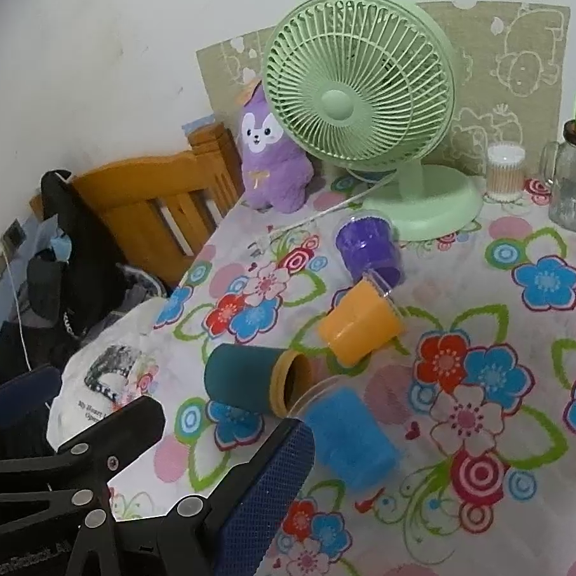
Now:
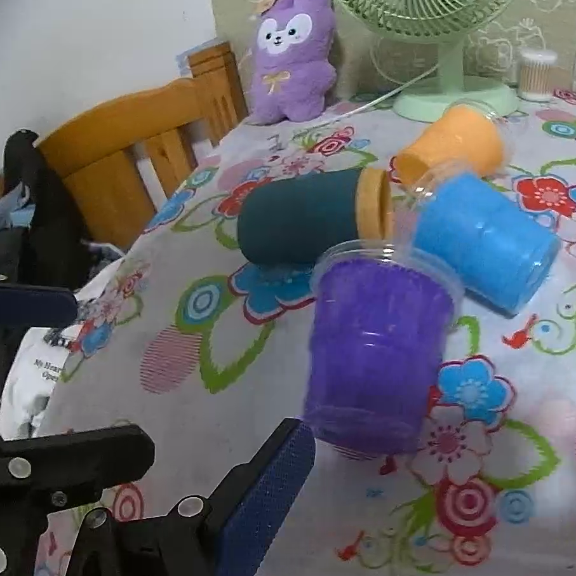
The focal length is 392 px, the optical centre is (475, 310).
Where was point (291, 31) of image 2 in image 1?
[267, 130]
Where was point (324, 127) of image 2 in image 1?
[299, 230]
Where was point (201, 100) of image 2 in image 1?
[204, 175]
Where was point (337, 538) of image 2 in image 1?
out of view
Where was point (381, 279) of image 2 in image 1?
hidden
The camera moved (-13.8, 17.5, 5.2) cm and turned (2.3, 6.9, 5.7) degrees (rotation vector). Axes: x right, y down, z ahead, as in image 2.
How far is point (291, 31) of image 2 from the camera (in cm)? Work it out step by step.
In image 1: (267, 130)
Lens distortion: too large to triangulate
Estimated depth ≈ 40.2 cm
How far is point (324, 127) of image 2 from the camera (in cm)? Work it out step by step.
In image 1: (299, 230)
Lens distortion: too large to triangulate
Estimated depth ≈ 45.8 cm
